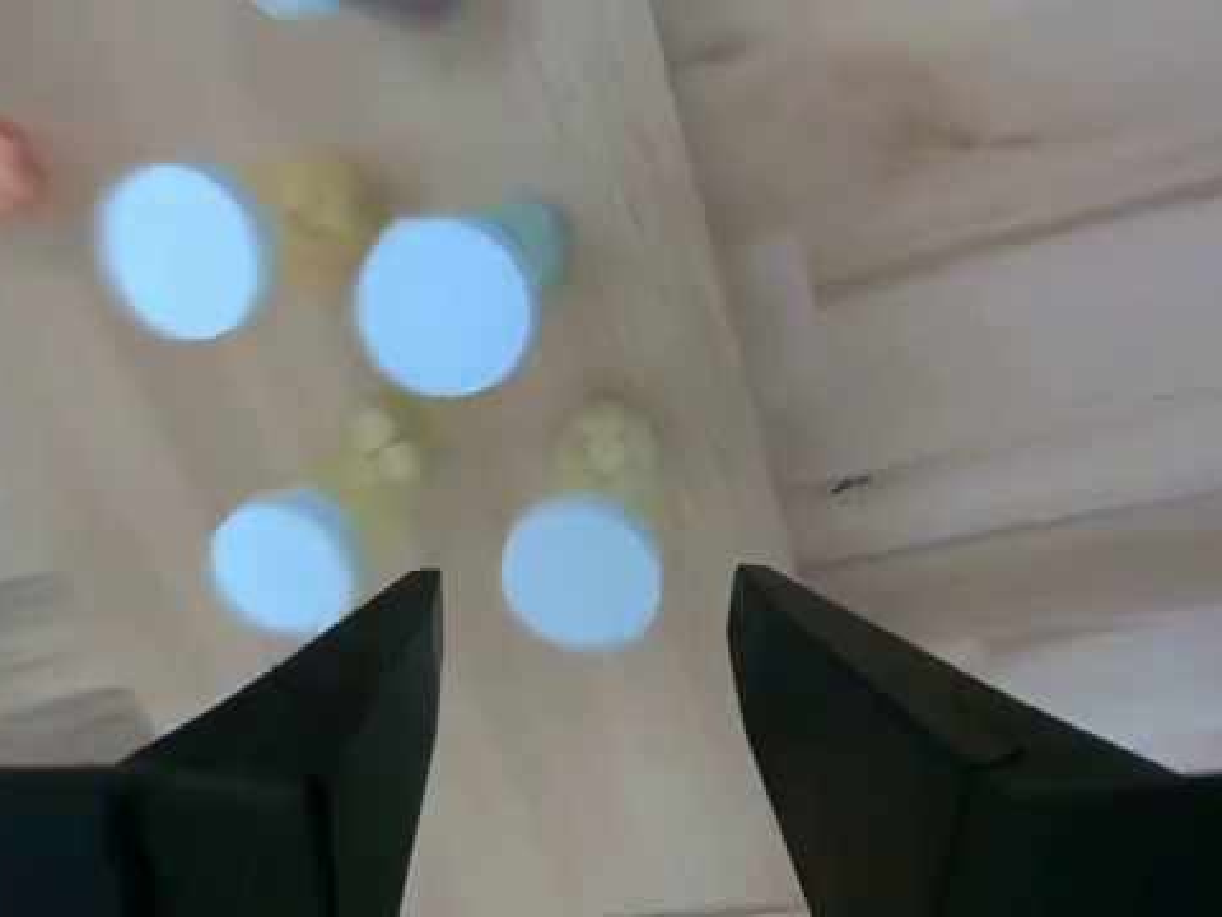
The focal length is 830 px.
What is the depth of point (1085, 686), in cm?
24.7
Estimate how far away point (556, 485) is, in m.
0.194
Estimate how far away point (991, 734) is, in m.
0.063
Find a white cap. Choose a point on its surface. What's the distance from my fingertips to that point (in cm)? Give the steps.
Where the fingertips would meet: at (595, 599), depth: about 10.9 cm
White cap: at (187, 250), depth: about 12.1 cm
Ahead = object depth - fingertip depth = 12.1 - 10.9 = 1.2 cm
Right of the fingertips: about -5.9 cm
Down from the fingertips: about -4.9 cm
Straight-line distance = sqrt(ahead^2 + right^2 + down^2) = sqrt(1.2^2 + (-5.9)^2 + (-4.9)^2) = 7.8 cm
